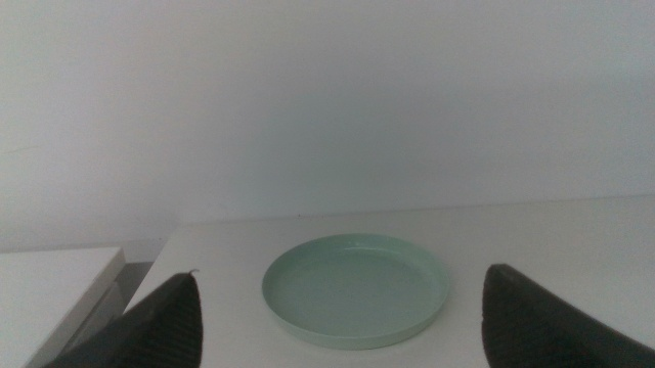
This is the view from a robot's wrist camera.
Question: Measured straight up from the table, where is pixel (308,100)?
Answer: 16.3 cm.

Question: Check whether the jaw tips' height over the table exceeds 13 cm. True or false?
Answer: True.

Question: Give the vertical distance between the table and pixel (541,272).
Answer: 0.0 cm.

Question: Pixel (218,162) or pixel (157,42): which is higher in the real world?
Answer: Pixel (157,42).

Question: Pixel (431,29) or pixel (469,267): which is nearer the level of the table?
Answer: Pixel (469,267).

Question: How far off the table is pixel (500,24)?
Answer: 24.0 cm.

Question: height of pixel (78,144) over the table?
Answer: 12.6 cm.

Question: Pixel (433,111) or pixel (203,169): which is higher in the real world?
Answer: Pixel (433,111).

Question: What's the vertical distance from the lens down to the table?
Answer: 26.5 cm.

